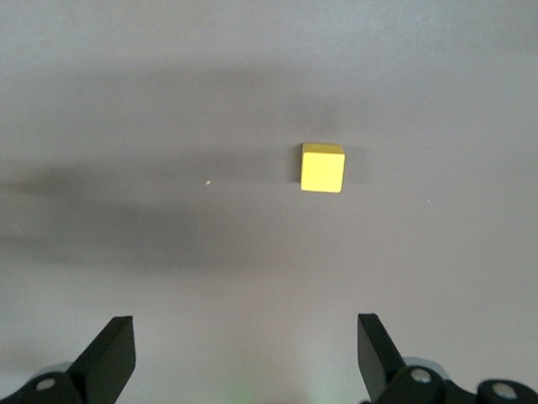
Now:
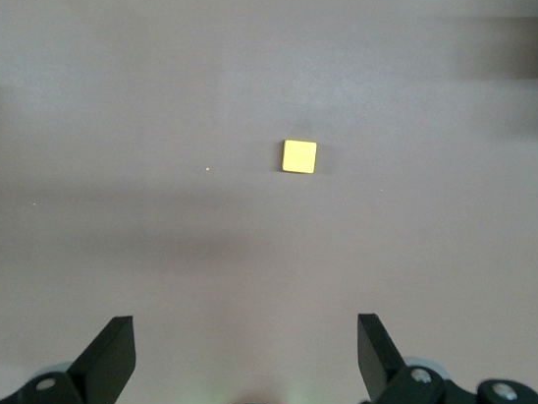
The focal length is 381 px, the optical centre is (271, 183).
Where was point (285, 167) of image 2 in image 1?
[304, 184]
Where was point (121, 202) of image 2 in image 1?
[112, 220]
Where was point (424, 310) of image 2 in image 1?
[473, 330]
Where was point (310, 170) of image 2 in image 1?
[337, 188]
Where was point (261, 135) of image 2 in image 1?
[273, 138]
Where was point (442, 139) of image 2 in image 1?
[515, 134]
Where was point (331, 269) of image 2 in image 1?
[363, 289]
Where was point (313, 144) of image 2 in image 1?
[341, 156]
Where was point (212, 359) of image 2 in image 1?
[232, 374]
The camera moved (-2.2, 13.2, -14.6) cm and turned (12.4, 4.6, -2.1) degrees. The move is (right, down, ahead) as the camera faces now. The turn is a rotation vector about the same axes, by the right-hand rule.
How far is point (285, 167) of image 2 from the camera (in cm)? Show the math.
Same point in image 1: (304, 184)
Lens distortion: small
Without the rotation = (304, 184) rotated by (-12.4, -4.6, 2.1) degrees = (272, 268)
Parallax in y = 268 - 167 = 101 px
Pixels from centre = 268 - 183 = 85 px
Depth = (focal length * move down - pixels from centre * move ahead) / parallax = (381 * 13.2 - 85 * (-14.6)) / 101 = (5029.2 - (-1241)) / 101 = 6270.2 / 101 = 62.1 cm
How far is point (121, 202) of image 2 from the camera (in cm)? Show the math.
Same point in image 1: (112, 220)
Lens distortion: small
Without the rotation = (112, 220) rotated by (-12.4, -4.6, 2.1) degrees = (63, 303)
Parallax in y = 303 - 202 = 101 px
Pixels from centre = 303 - 183 = 120 px
Depth = (focal length * move down - pixels from centre * move ahead) / parallax = (381 * 13.2 - 120 * (-14.6)) / 101 = (5029.2 - (-1752)) / 101 = 6781.2 / 101 = 67.1 cm
